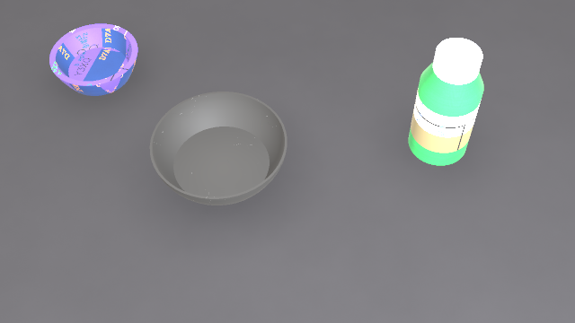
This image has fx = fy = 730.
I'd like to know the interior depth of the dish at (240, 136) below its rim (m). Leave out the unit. 0.024
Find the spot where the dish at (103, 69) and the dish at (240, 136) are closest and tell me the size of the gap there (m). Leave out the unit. 0.062
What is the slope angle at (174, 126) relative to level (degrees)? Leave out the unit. 64
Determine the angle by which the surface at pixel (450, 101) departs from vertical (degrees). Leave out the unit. 25
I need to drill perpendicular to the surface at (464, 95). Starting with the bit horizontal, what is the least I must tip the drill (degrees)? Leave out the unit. 25
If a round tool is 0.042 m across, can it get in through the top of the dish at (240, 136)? Yes
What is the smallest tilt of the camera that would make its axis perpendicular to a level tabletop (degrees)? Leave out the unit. 37
